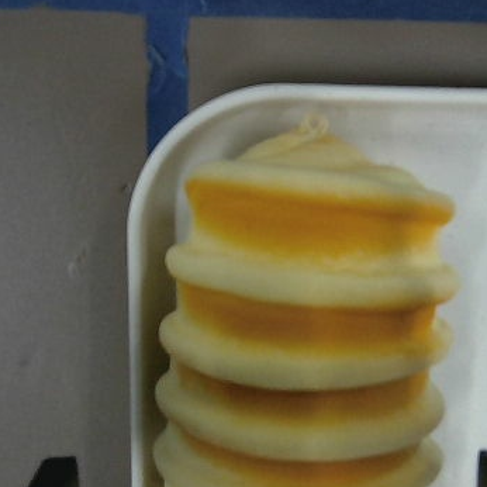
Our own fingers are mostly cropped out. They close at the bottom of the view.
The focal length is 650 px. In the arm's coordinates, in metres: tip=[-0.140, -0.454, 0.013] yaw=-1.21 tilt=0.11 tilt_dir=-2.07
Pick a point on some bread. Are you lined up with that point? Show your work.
Bread: at (307, 345)
Spot straight below the gripper: (273, 467)
Offset right in the image ≈ 0.003 m
Offset up in the image ≈ 0.040 m
Image right, in the arm's axes = (cos(yaw), sin(yaw)) = (cos(-1.21), sin(-1.21)) = (0.353, -0.936)
Image up, in the arm's axes = (-sin(yaw), cos(yaw)) = (0.936, 0.353)
Move = offset right * image right + offset up * image up = 0.003 * (0.353, -0.936) + 0.040 * (0.936, 0.353) = (0.038, 0.011) m
Target = tip + move = (-0.140, -0.454) + (0.038, 0.011) = (-0.102, -0.443) m
Distance to move = sqrt(0.038^2 + 0.011^2) = 0.040 m
Lined up (within 0.02 m)? 0.040 >= 0.02, so no
